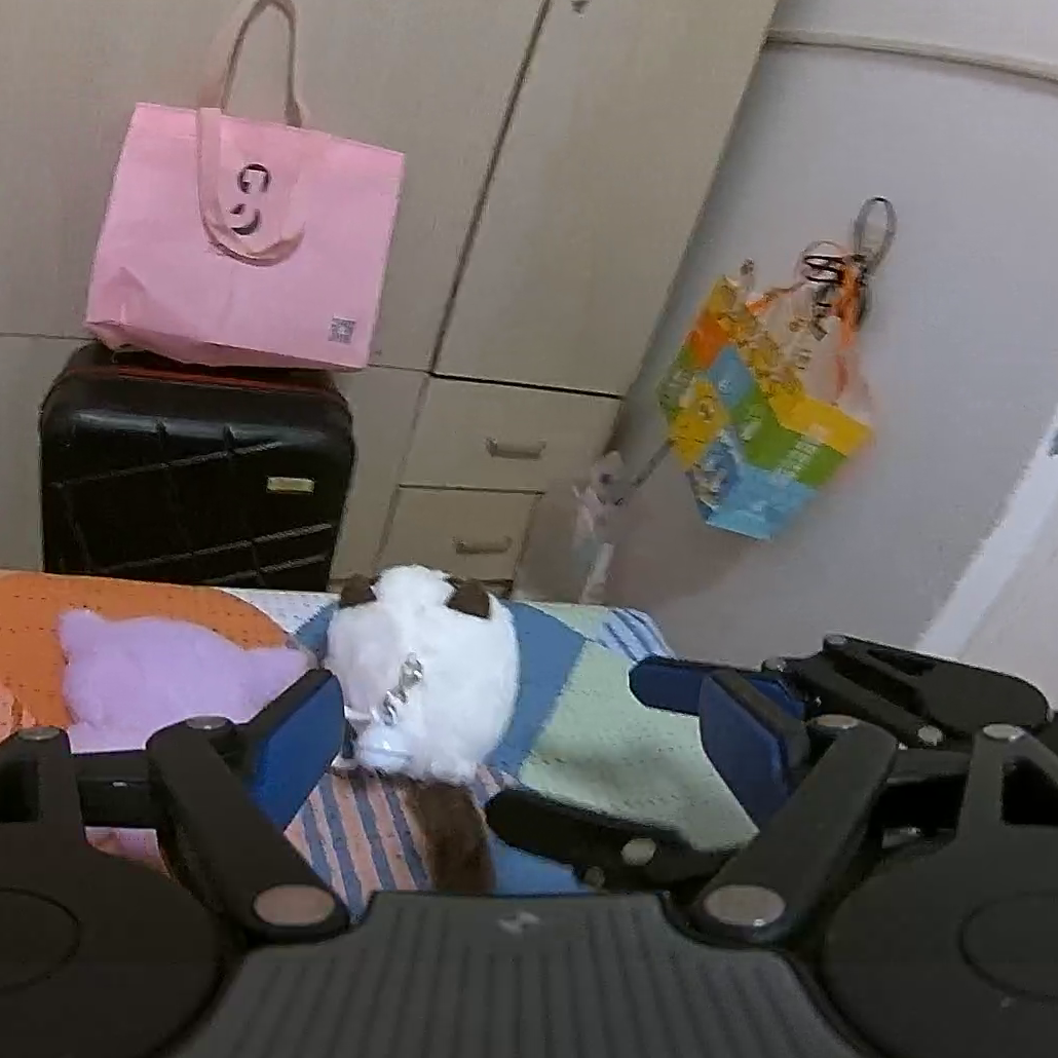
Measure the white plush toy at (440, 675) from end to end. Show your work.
Actual span ~ 7.4 cm
Opposite edges: (326, 658), (517, 688)
Span in pixels = sqrt((517 - 326)**2 + (688 - 658)**2) = 193 px
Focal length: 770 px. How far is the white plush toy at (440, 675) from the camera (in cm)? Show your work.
Depth = focal length * actual span / span in pixels = 770 * 7.4 / 193 = 29.5 cm
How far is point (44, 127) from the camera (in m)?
0.662
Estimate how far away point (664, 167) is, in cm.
100.5
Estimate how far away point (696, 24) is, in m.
0.888
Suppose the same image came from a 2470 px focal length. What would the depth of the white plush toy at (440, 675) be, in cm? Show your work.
Depth = focal length * actual span / span in pixels = 2470 * 7.4 / 193 = 94.7 cm
